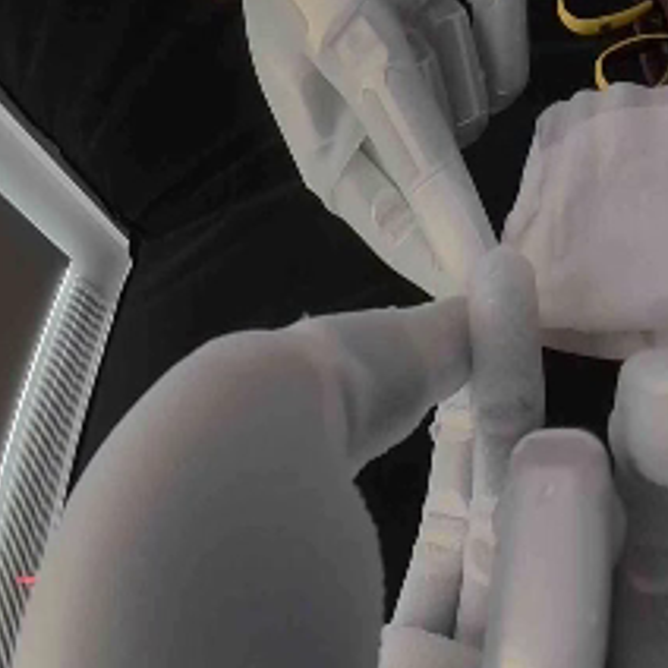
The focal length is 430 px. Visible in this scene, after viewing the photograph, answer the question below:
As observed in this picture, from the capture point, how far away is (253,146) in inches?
56.24

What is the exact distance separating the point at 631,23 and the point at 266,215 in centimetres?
106.6

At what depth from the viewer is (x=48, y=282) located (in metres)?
1.44

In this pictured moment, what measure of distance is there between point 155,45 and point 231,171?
43.9cm

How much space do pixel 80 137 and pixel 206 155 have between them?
52.1cm

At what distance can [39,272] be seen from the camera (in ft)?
4.62

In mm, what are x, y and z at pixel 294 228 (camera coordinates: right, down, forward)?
(-106, -227, 1144)

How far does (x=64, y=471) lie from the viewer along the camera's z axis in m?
1.25

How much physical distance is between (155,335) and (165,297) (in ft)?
0.43

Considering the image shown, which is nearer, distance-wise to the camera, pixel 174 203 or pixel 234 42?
pixel 234 42

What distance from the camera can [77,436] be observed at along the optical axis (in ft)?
4.35

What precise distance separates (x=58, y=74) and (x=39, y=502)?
112.7 centimetres

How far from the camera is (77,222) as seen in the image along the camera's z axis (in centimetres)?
160.3

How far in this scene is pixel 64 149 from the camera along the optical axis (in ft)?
4.92

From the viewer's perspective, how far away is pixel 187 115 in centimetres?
135.2

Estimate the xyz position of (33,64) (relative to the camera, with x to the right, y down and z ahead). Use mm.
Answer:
(-1014, -771, 1186)

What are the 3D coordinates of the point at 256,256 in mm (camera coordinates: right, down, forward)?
(-213, -173, 1181)

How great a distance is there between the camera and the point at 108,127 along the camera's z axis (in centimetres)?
141.6

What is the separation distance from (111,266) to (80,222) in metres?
0.20
